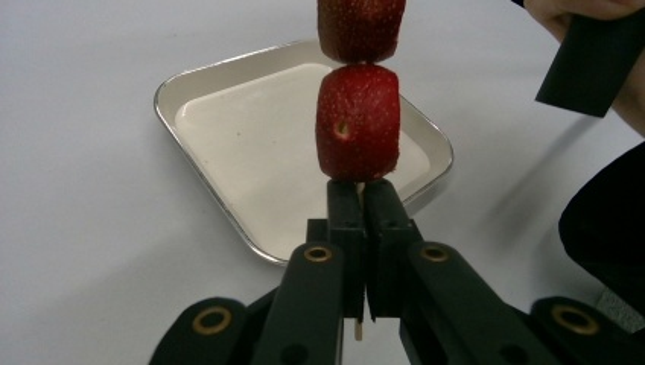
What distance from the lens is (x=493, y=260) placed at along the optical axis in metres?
0.20

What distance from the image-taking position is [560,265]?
0.661ft

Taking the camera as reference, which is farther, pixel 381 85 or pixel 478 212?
pixel 478 212

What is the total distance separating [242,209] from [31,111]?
0.461 ft

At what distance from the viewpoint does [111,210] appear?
0.17m

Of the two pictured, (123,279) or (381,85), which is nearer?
(381,85)

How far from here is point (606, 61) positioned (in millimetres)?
131

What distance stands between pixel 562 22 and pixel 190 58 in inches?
9.02

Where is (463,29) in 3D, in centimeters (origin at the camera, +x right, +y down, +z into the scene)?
(15.5, -16.9, 36.2)

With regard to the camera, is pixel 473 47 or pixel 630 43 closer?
pixel 630 43

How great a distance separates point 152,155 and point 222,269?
83mm

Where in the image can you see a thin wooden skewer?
(356, 330)

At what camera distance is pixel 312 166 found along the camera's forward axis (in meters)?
0.21

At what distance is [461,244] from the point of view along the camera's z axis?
0.20 m

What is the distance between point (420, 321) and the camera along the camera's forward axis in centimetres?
6.8

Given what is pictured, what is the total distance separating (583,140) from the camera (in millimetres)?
282

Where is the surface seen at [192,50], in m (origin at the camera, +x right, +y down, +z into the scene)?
(-0.100, -0.101, 0.252)

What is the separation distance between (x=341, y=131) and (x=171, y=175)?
0.14 metres
